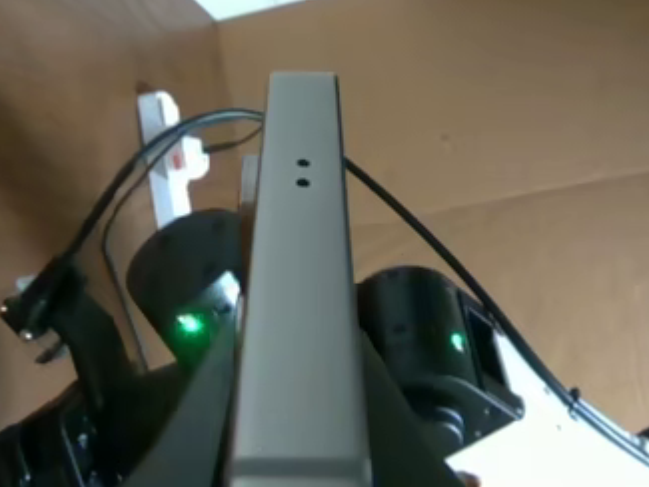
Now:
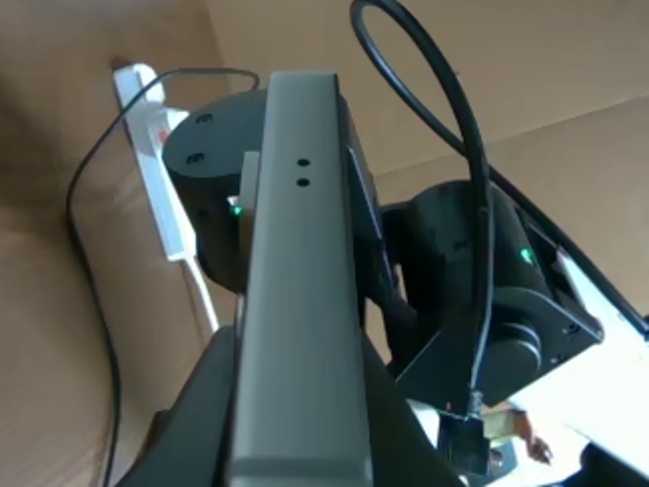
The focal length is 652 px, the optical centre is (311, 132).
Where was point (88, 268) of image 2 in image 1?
[98, 267]
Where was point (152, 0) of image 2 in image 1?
[175, 37]
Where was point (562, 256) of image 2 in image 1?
moved
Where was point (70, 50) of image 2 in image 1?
[104, 72]
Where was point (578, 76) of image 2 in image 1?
[556, 153]
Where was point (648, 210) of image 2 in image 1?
[610, 285]
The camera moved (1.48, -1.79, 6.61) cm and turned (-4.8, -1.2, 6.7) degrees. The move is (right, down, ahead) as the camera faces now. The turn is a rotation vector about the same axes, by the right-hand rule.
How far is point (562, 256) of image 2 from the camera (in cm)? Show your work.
Match in image 1: it moved, so can't triangulate
Depth by eye ≈ 27.3 cm
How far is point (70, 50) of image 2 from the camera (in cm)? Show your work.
Match in image 1: (104, 72)
Lens distortion: small
Corrected for the turn = (104, 72) rotated by (4.8, 1.2, -6.7) degrees = (108, 41)
Parallax in x = 108 − 70 = 38 px
Pixels from centre = 108 − 311 = -203 px
Depth = (focal length × move right − pixels from centre × move ahead) / parallax = (652 × 1.48 − (-203) × 6.61) / 38 = (964.96 − (-1341.83)) / 38 = 2306.79 / 38 = 60.7 cm
